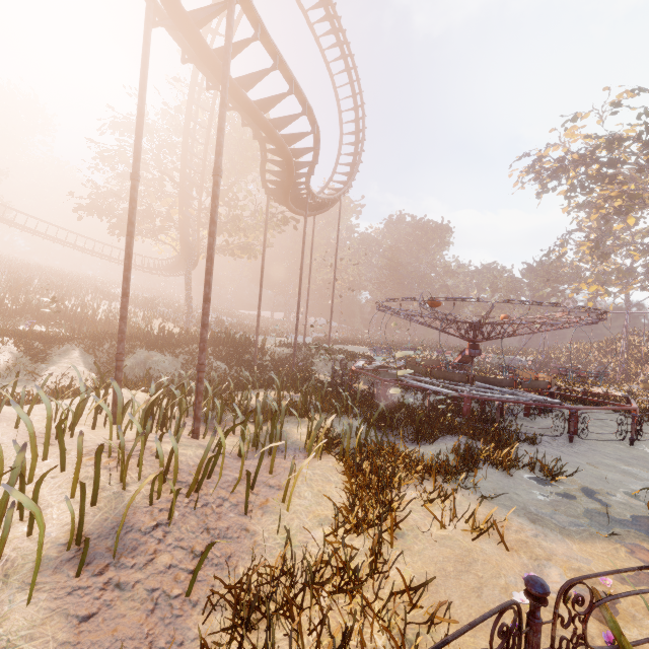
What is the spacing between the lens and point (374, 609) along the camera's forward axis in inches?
127

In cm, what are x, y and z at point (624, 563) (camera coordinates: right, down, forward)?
(392, 312, 425)

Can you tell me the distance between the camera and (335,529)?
4309 millimetres

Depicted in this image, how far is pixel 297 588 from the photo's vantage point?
3568 millimetres

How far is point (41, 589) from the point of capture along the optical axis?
2.89m

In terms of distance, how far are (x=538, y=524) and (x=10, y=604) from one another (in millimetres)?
6381

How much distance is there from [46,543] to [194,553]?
4.89 ft

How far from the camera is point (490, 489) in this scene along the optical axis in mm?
6016

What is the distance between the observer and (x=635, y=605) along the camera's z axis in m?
3.54

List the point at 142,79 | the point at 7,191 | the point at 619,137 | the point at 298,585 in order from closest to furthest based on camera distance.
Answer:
the point at 298,585 < the point at 142,79 < the point at 619,137 < the point at 7,191

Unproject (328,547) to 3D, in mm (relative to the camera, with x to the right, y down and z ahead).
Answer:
(46, 2896, 4223)

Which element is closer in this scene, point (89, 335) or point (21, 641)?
point (21, 641)

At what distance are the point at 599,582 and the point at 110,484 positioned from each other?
248 inches

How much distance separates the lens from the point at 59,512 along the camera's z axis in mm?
3850

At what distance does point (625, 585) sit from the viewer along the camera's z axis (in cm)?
386

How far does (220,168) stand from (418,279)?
6456 cm

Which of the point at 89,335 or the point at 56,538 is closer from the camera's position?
the point at 56,538

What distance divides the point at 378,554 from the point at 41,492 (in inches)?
171

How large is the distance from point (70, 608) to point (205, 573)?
1.22 meters

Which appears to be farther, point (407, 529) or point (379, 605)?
point (407, 529)

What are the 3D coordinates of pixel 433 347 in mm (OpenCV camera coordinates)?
(14046, 2940, 41812)

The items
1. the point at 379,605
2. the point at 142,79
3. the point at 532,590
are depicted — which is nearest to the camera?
the point at 532,590

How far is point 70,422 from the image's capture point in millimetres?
6457
